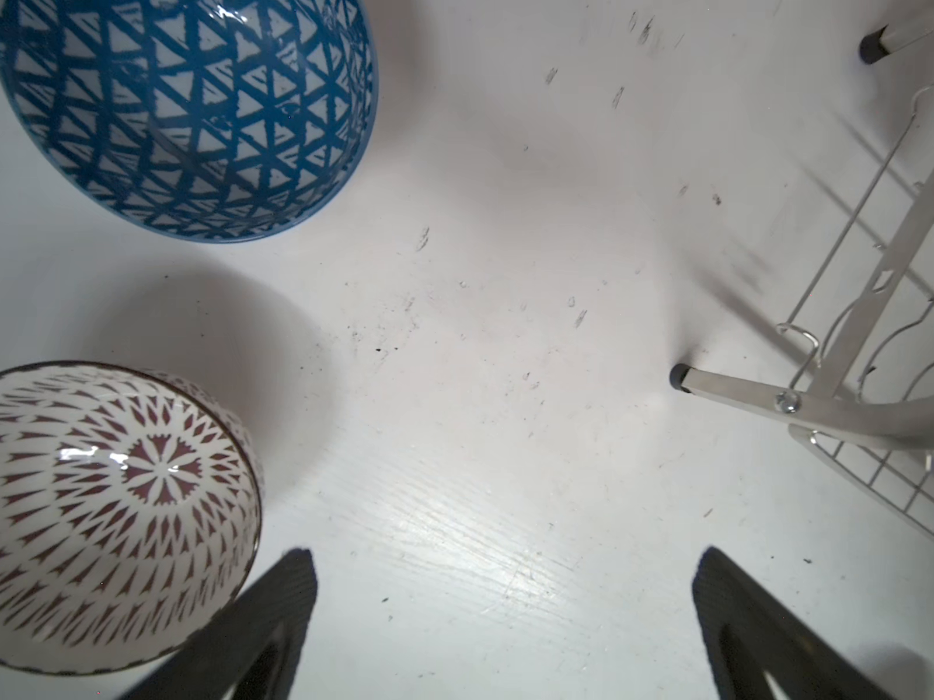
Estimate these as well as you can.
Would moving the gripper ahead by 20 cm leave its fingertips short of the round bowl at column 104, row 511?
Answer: no
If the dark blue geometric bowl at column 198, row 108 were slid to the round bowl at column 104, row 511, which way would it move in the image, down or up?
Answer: down
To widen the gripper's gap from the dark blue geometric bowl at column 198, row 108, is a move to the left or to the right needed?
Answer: right
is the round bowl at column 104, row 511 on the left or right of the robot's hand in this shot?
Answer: left
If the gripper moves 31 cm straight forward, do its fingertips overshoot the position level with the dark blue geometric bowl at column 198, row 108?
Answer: yes
